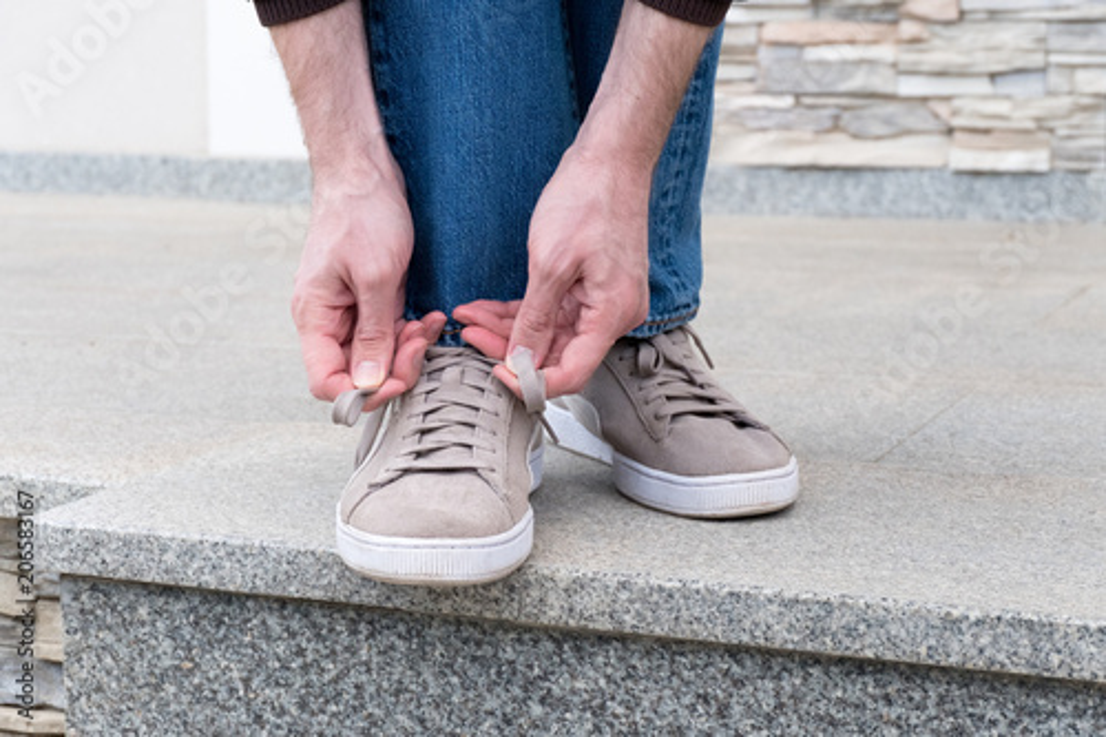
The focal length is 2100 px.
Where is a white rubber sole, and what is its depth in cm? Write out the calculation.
Location: (671, 483)
Endpoints: (547, 421), (784, 507)
Apparent span = sqrt((784 - 547)**2 + (507 - 421)**2) = 252 px
True span ~ 18.1 cm
Distance = focal length * true span / apparent span = 2100 * 18.1 / 252 = 150.8 cm
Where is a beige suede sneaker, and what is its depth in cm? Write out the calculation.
Location: (675, 432)
Endpoints: (589, 383), (793, 501)
Apparent span = sqrt((793 - 589)**2 + (501 - 383)**2) = 236 px
True span ~ 17.3 cm
Distance = focal length * true span / apparent span = 2100 * 17.3 / 236 = 153.9 cm
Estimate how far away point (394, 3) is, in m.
1.479
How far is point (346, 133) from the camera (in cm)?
145.8
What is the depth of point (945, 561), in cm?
141.0
